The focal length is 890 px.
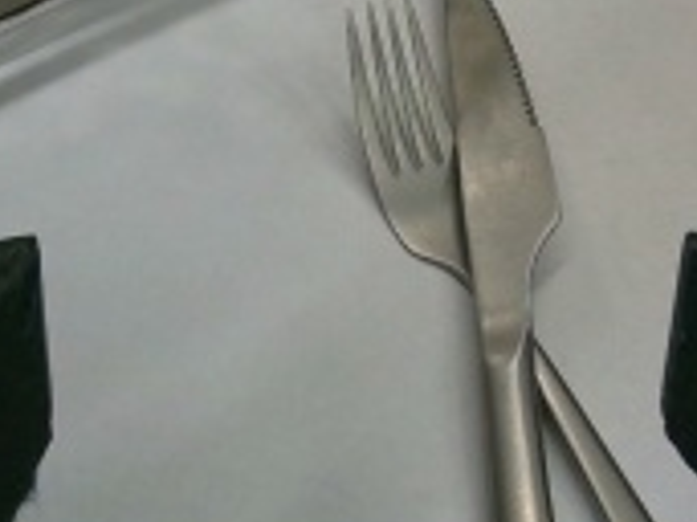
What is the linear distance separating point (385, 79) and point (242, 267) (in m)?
0.068

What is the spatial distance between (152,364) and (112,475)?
0.024 m

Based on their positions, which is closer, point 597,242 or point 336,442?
point 336,442

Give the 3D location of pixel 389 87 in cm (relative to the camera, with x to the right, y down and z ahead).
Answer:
(1.0, -4.5, 22.7)

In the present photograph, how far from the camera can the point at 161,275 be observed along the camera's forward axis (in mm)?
188

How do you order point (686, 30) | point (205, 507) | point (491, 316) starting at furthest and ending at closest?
point (686, 30) > point (491, 316) > point (205, 507)

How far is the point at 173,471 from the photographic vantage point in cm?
16.7

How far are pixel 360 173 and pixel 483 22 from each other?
0.063 meters

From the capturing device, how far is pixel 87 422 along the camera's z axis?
0.169 meters

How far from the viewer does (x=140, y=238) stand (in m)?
0.192

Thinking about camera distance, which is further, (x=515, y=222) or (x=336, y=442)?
(x=515, y=222)

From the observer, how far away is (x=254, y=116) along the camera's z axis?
21.5 centimetres

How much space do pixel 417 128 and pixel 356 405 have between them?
7.6 cm

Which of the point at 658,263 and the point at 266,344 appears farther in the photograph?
the point at 658,263

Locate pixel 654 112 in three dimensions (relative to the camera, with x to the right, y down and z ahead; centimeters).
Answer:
(8.0, -4.0, 23.9)

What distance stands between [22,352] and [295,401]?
97mm

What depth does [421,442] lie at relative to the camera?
18.0cm

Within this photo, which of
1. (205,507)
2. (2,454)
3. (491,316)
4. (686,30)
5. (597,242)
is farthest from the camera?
(686,30)

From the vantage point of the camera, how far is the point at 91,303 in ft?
0.596

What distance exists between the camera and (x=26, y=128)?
0.661 feet

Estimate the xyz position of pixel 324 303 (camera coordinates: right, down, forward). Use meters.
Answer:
(-0.006, 0.009, 0.191)

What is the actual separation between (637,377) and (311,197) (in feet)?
0.268

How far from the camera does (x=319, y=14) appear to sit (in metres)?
0.237
